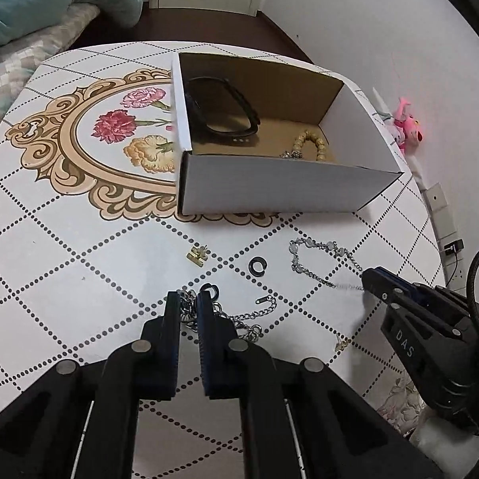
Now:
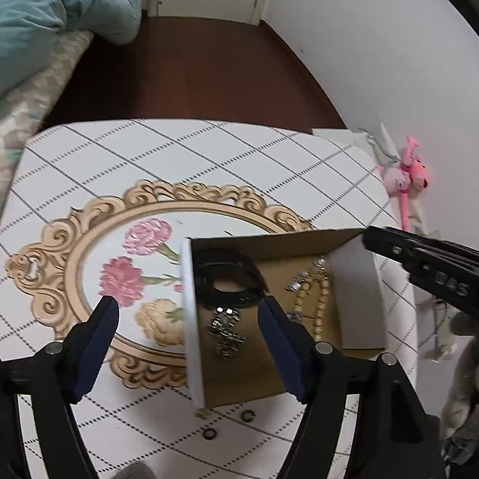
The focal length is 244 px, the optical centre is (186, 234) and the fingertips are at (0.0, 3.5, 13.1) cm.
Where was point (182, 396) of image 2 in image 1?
[169, 230]
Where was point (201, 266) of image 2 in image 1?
[190, 81]
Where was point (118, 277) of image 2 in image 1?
[112, 123]
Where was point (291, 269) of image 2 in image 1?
[285, 126]
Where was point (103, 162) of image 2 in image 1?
[109, 62]
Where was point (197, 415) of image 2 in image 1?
[189, 258]
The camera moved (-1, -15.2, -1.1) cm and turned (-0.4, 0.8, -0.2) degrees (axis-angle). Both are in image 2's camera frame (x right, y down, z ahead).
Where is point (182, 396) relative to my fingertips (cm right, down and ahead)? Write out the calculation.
Match in image 1: (169, 230)
Lens distortion: too large to triangulate
Depth ≈ 18.7 cm
Right of the camera ≈ -0.4 cm
Down from the camera ≈ 14.8 cm
Offset = (right, down, depth) − fingertips = (-0.4, 14.8, 18.7) − (0.0, 3.5, 13.1) = (-0.4, 11.3, 5.6) cm
Between the fingers? no
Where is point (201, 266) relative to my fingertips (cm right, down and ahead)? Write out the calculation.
Match in image 1: (190, 81)
Lens distortion: too large to triangulate
Depth ≈ 18.5 cm
Right of the camera = (x − centre x) × depth / focal length = (201 − 186) × 18.5 / 244 = 1.1 cm
Down from the camera = (y − centre y) × depth / focal length = (266 − 234) × 18.5 / 244 = 2.4 cm
Offset = (right, down, depth) − fingertips = (1.1, 2.4, 18.5) − (0.0, 3.5, 13.1) = (1.1, -1.1, 5.4) cm
Between the fingers? no
